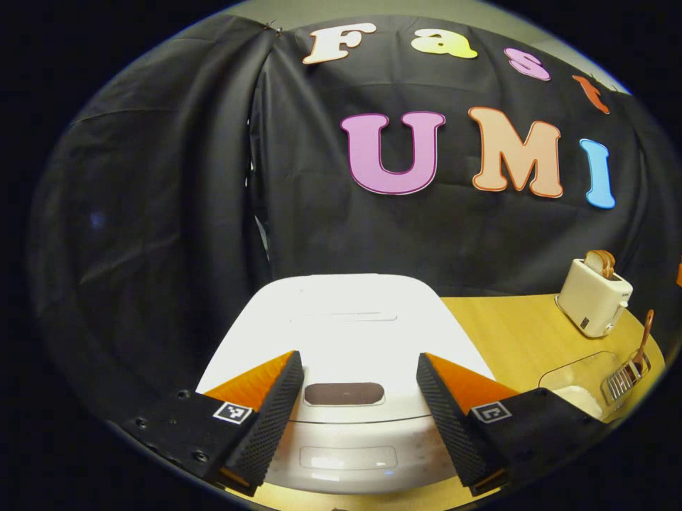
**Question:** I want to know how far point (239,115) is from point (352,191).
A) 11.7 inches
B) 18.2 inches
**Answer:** B)

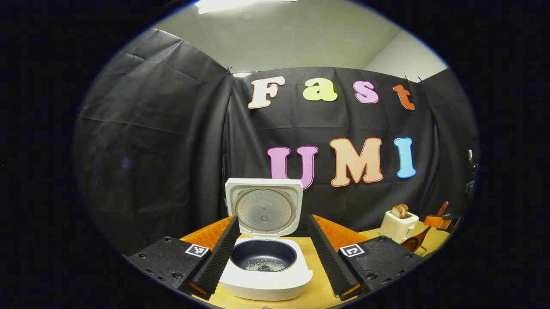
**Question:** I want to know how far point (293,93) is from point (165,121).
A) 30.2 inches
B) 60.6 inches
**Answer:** A)

